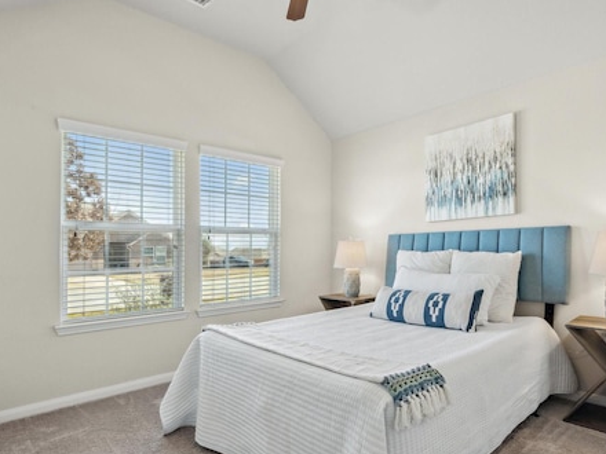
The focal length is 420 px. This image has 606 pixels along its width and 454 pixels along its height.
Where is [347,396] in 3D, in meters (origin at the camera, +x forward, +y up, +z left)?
(1.58, -0.67, -0.18)

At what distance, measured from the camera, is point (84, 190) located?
3179mm

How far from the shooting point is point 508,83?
3.30 metres

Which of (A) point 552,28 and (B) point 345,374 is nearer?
(B) point 345,374

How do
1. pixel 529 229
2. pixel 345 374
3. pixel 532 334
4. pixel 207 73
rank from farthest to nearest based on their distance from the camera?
pixel 207 73 → pixel 529 229 → pixel 532 334 → pixel 345 374

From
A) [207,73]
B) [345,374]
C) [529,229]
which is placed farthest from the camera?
[207,73]

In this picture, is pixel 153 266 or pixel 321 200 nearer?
pixel 153 266

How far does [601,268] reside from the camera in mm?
2428

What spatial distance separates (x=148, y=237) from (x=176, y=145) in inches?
32.1

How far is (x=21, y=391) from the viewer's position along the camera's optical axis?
9.30ft

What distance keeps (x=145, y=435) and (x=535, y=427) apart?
2378 mm

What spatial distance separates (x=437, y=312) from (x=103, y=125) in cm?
278

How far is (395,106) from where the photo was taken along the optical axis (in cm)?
403

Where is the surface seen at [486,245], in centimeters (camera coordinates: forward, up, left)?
(331, -16, -150)

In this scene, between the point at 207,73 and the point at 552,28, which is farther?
the point at 207,73

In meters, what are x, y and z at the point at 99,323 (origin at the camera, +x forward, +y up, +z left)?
(3.18, -0.74, 1.52)

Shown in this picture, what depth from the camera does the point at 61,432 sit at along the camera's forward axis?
8.42 ft

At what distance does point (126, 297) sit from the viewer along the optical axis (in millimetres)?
3350

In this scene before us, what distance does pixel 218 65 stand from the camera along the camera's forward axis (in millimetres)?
3955

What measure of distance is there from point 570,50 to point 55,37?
3.62 metres

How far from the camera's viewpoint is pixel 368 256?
440cm

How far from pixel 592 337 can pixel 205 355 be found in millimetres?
2360

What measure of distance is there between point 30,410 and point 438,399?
8.94ft
